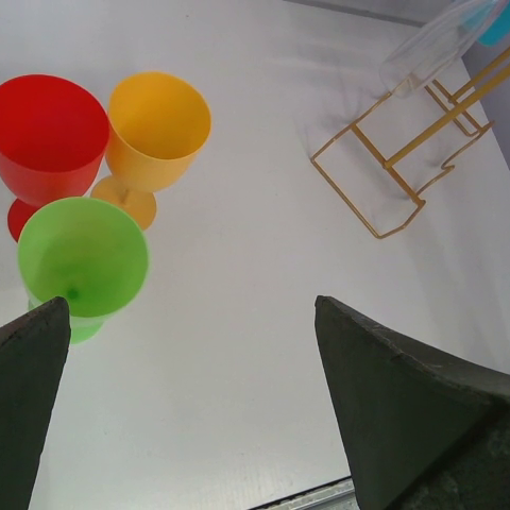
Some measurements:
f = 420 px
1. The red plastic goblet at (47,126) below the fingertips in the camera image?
no
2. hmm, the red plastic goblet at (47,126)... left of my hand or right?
left
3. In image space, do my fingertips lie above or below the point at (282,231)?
below
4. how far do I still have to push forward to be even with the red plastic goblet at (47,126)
21.0 cm
